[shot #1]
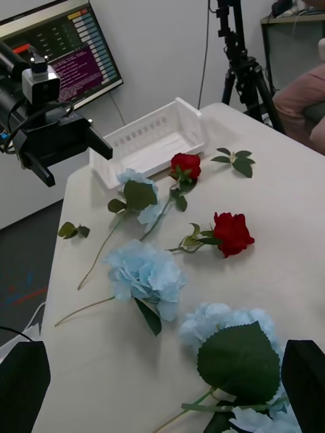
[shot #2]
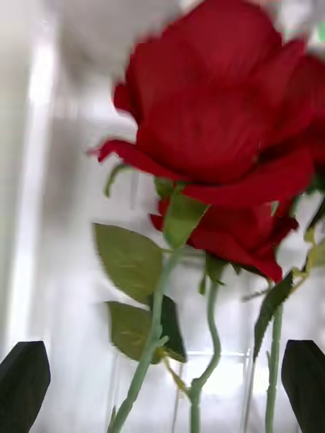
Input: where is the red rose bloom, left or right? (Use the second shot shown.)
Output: Right
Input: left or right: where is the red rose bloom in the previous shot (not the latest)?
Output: Right
